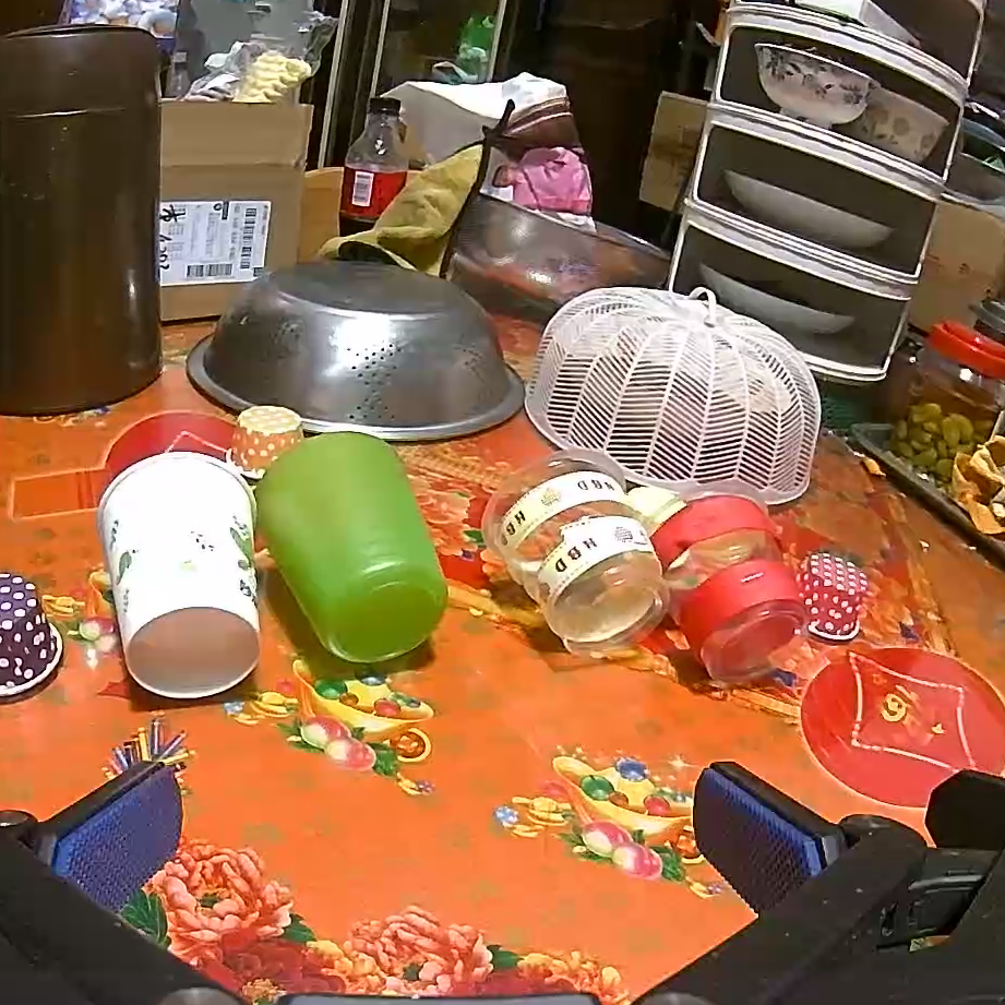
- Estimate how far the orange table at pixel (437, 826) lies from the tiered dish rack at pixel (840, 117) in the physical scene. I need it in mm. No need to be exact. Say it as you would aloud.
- six hundred twenty-one millimetres
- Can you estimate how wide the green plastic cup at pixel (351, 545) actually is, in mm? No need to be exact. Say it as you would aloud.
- sixty-three millimetres
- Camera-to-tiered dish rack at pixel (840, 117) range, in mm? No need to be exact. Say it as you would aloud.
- five hundred twenty-four millimetres
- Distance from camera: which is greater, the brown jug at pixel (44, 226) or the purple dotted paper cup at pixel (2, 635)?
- the brown jug
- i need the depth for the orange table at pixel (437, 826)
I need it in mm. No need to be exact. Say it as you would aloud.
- two hundred eighty millimetres
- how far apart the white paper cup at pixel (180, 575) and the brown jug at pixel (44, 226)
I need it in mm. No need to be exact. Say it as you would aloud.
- three hundred five millimetres
